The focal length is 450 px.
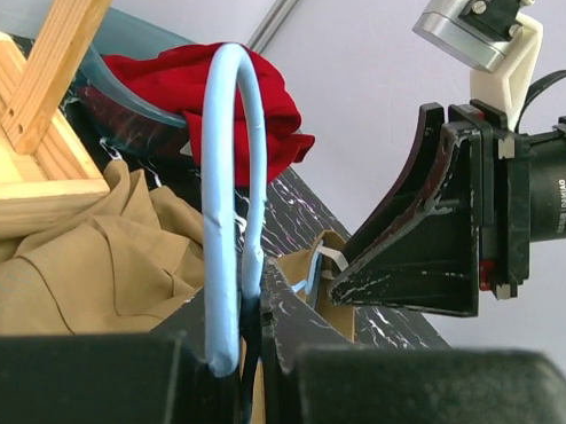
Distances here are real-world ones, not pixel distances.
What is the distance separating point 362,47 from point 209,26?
0.915ft

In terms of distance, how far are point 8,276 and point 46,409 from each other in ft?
0.937

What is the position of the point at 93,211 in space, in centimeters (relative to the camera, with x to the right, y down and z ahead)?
(-16.4, 0.0, 37.8)

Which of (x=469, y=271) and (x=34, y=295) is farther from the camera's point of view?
(x=34, y=295)

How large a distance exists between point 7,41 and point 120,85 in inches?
4.97

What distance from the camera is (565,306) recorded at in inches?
27.40

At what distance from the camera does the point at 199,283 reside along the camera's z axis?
0.434 metres

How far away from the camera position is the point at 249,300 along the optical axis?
0.349 feet

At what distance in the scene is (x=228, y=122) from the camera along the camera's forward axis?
7.6 centimetres

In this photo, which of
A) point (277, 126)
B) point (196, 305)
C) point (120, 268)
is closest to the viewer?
point (196, 305)

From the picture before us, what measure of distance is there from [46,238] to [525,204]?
1.083 ft

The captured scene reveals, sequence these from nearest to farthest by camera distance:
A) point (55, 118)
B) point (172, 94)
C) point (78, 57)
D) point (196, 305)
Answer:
point (196, 305)
point (78, 57)
point (55, 118)
point (172, 94)

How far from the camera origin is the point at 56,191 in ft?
1.145

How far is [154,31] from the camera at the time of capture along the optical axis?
2.184 feet

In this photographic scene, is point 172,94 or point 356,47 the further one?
point 356,47

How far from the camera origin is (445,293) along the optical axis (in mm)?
246

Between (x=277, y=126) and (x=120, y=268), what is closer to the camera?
(x=120, y=268)

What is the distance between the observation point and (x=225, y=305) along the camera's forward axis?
0.071 meters

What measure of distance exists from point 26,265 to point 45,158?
0.175 m

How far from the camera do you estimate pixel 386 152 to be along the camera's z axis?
806 mm

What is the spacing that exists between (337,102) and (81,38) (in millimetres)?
556

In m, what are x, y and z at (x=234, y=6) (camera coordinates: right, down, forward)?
(-0.088, -0.371, 0.798)

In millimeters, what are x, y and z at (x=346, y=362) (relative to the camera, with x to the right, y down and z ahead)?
(6, 13, 40)
